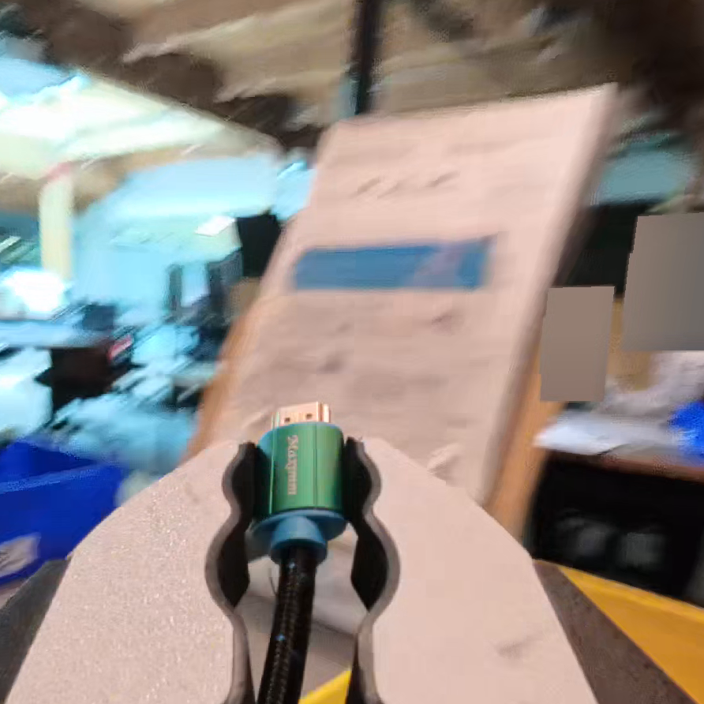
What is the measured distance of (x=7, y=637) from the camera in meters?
0.072

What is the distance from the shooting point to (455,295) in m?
0.592

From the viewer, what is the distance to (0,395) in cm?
418.6

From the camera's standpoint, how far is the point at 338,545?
51.0 centimetres

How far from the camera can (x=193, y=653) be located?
2.80 inches

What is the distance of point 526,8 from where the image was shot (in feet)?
18.278

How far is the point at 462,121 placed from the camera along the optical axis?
71.7 cm

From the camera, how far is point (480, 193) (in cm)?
64.4

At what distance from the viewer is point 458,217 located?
0.639 m
